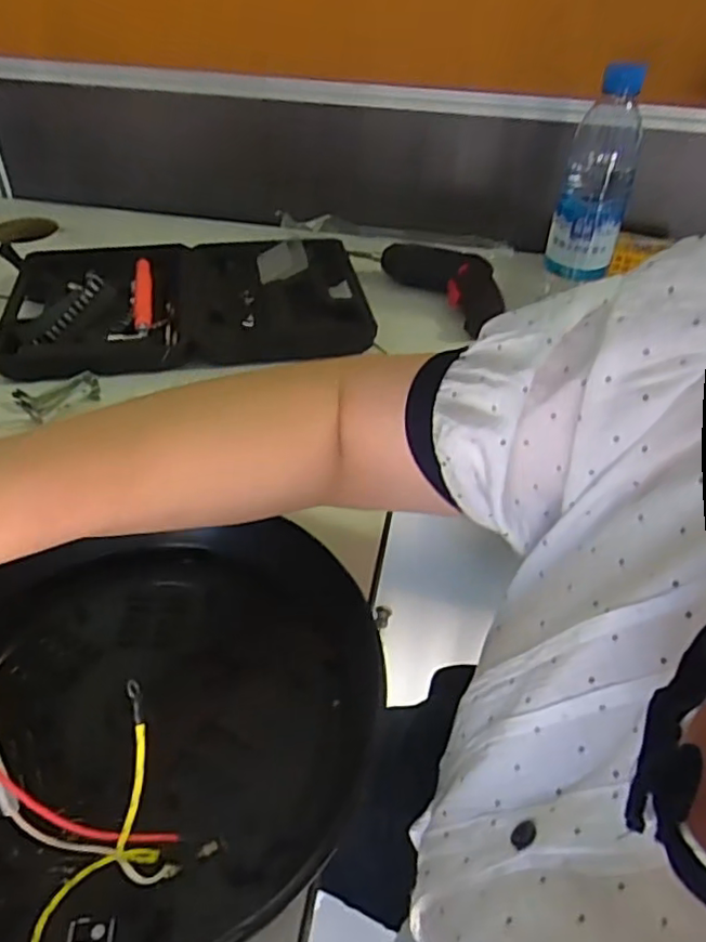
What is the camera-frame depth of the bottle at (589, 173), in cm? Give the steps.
Edges: (629, 62), (570, 284)
Actual size across the line of sight ≈ 20.8 cm
Size in pixels = √((629 − 570)² + (284 − 62)²) = 230 px
Focal length ≈ 660 px
Distance = focal length × actual size ÷ size in pixels = 660 × 20.8 ÷ 230 = 59.7 cm
